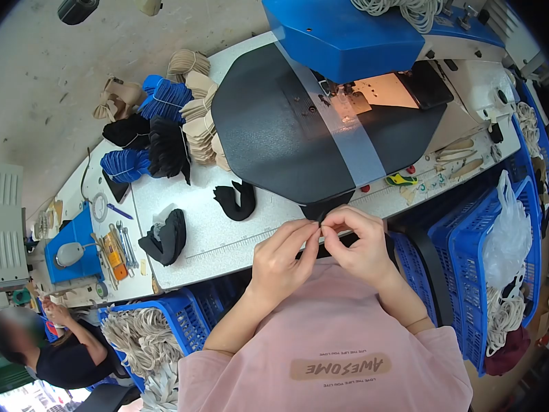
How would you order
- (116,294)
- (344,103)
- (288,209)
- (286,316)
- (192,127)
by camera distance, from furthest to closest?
(116,294) > (288,209) > (192,127) > (286,316) > (344,103)

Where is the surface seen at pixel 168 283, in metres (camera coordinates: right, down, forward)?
(-0.256, 0.187, 0.441)

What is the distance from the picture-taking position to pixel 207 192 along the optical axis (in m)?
0.430

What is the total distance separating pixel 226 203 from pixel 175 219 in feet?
0.398

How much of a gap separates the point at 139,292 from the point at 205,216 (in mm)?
315

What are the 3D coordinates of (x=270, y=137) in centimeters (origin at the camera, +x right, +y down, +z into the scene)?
(-0.4, -7.7, 22.8)

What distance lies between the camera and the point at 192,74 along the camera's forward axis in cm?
36.2

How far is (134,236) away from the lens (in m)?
0.479

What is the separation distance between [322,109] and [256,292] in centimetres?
23.9

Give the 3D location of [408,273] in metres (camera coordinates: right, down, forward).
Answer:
(0.745, 0.360, 0.949)

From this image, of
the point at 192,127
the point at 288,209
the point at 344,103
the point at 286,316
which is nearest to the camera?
the point at 344,103

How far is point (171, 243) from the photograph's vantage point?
39.0cm

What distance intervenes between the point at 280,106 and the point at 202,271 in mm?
365

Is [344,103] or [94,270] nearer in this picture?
[344,103]

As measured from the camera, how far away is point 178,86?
1.269 ft

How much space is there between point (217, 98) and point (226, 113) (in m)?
0.028

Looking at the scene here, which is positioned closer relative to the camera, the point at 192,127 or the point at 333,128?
the point at 333,128

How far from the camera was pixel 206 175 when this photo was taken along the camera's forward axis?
0.432m

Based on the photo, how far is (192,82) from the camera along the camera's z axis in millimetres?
365

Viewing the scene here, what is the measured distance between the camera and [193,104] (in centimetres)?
37.1

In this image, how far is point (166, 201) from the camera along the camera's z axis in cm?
44.9

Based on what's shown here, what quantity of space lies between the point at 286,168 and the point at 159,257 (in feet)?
1.140

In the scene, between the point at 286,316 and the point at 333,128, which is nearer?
the point at 333,128
